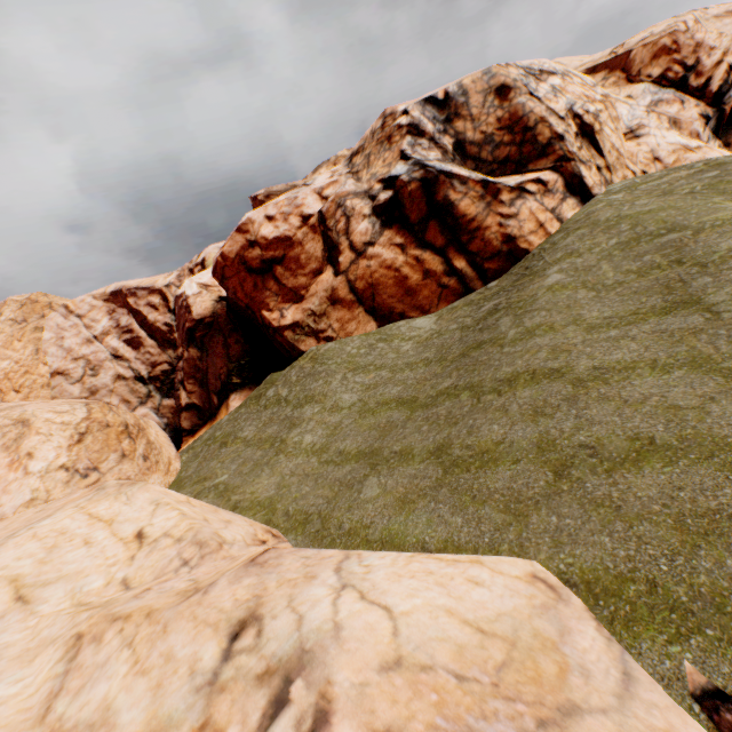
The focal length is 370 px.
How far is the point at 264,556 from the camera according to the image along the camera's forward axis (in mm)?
7145

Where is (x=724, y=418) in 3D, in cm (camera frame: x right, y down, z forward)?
(704, 102, 719)

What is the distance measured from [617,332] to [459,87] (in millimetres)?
21975

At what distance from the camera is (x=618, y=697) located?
14.4 feet

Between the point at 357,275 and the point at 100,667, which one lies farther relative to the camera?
the point at 357,275

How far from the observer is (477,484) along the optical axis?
30.1ft

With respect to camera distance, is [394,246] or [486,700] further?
[394,246]

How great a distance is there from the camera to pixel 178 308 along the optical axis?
116ft

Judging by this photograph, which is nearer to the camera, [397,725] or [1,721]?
[397,725]

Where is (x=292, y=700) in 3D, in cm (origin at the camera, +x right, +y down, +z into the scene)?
(-83, 377, 412)

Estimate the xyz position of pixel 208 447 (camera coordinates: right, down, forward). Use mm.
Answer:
(-9621, 5003, 22391)

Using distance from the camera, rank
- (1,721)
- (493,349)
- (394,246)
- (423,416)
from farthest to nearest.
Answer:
(394,246) > (493,349) > (423,416) > (1,721)

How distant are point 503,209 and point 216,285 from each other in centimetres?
2557

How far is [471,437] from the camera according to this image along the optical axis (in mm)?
10859

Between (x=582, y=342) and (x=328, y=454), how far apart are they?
10.1m

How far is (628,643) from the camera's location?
5.11 metres

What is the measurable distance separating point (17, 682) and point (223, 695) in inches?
164

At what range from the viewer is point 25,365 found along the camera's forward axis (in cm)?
4672

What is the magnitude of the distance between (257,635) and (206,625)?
3.15 feet

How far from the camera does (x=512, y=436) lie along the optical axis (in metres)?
9.91

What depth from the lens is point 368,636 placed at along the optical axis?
4.82 meters

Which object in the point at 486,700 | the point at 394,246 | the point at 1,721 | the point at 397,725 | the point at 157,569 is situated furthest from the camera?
the point at 394,246

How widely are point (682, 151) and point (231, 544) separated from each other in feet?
135
